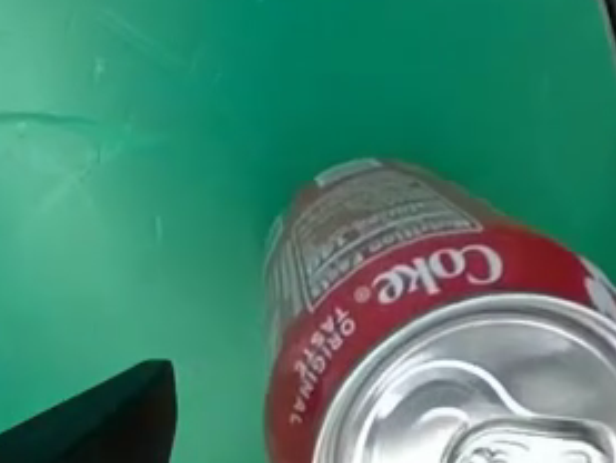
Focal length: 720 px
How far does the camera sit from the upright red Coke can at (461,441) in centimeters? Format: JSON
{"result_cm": 8.5}
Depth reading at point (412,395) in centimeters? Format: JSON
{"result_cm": 8.4}
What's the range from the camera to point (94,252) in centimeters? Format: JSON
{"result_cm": 19.9}
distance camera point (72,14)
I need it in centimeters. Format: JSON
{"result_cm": 18.8}
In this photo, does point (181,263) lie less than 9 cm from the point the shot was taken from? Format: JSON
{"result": false}
